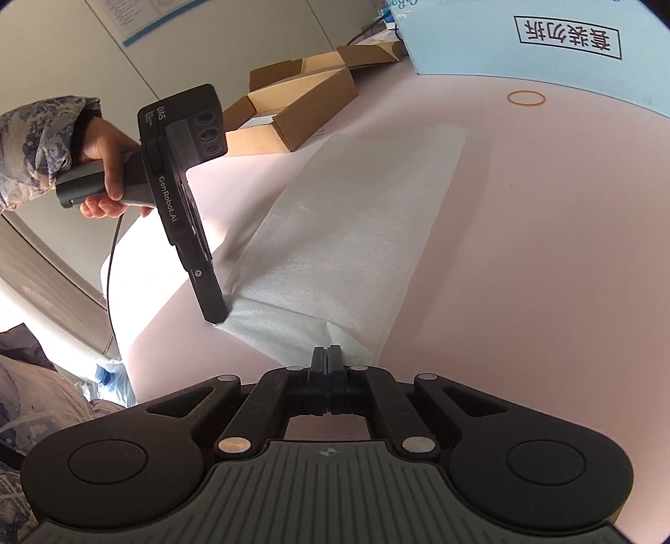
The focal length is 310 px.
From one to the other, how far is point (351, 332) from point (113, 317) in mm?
336

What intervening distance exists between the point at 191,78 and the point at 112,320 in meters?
1.46

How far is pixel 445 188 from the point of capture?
21.4 cm

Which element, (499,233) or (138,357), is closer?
(499,233)

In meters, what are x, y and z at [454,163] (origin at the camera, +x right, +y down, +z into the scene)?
(0.105, -0.095, 0.227)

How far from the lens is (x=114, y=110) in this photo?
1.06 metres

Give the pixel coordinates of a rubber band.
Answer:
(526, 98)

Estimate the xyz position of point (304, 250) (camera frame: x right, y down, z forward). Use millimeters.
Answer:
(-16, -23, 239)

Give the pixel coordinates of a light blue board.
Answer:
(524,55)

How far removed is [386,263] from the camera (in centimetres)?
19.8

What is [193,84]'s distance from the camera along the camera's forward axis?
126.5cm

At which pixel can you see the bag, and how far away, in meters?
(356, 230), 0.228 meters

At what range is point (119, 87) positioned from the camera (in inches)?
40.37

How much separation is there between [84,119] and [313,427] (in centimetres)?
34.4

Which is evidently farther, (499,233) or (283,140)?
(283,140)

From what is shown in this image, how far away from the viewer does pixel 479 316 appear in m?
0.15

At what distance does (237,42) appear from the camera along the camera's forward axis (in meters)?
1.31

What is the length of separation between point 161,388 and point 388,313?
0.19 m

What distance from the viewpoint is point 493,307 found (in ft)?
0.48

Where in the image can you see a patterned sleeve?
(38, 142)

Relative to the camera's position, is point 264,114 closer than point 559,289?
No
